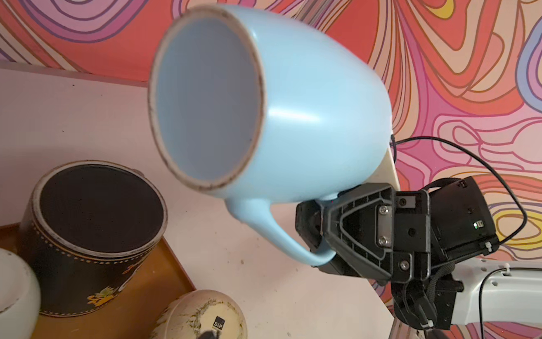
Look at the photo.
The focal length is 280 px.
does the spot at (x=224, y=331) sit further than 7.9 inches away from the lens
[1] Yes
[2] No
1
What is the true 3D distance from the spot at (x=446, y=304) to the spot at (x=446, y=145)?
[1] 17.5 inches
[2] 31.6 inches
1
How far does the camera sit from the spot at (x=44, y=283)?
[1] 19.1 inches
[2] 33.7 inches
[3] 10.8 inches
3
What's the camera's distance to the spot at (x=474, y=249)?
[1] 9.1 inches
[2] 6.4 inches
1
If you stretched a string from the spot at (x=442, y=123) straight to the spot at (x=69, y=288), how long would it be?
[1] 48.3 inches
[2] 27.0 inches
2
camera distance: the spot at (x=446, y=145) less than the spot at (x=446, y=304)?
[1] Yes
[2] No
2
